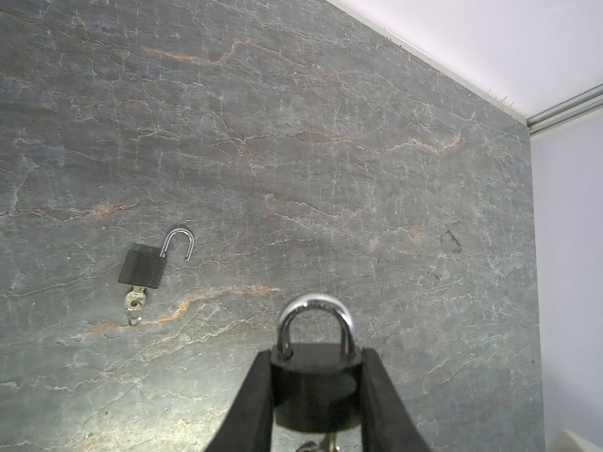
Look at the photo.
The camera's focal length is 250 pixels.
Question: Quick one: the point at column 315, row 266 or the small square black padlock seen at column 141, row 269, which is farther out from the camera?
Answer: point at column 315, row 266

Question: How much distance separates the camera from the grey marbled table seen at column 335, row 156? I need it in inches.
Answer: 13.7

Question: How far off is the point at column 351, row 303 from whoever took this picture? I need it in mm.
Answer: 324

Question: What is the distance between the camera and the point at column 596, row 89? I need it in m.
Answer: 0.468

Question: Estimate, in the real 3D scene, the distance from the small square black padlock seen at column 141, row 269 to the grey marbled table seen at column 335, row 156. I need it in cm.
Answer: 25.6

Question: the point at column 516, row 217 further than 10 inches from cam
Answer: yes

